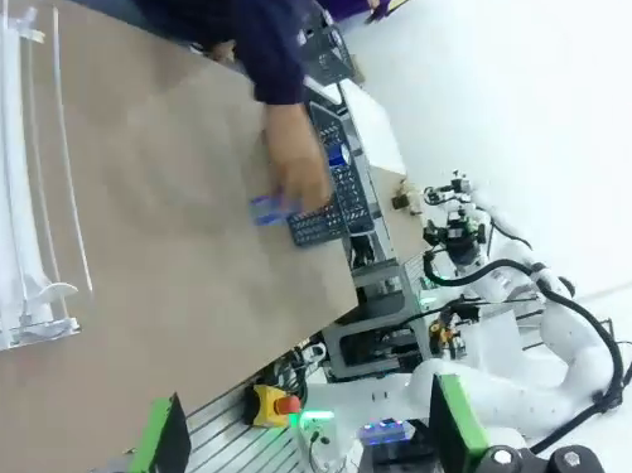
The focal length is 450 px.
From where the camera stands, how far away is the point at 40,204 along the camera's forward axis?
1.401 ft

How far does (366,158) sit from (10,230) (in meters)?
2.40

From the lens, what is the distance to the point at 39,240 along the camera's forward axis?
41.3 centimetres

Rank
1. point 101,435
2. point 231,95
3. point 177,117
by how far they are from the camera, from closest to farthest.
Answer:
1. point 101,435
2. point 177,117
3. point 231,95

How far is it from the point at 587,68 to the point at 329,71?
10.322 ft

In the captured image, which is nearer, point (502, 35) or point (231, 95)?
point (231, 95)

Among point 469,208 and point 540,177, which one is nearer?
point 469,208

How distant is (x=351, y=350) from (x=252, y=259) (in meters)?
2.38

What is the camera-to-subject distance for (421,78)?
4.04m

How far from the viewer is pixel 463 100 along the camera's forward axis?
3.91 metres

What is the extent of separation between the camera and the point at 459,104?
12.880ft

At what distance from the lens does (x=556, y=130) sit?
359.6 centimetres

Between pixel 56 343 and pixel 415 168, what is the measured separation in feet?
13.11

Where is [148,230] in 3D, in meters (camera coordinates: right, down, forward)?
(-0.222, -0.010, 0.576)

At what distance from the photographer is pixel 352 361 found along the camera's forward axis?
3.04 metres

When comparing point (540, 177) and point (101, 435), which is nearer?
point (101, 435)

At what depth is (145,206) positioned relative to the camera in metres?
0.59

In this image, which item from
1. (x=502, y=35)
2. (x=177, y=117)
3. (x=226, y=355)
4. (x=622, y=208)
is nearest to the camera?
(x=226, y=355)

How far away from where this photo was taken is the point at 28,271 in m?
0.39

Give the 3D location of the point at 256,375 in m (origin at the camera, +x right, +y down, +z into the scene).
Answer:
(-0.125, 0.294, 0.932)

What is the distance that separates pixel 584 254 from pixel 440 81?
6.640 ft

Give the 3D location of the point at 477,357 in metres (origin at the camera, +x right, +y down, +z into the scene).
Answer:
(1.006, 0.736, 2.636)

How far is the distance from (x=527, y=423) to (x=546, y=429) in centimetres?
4.2
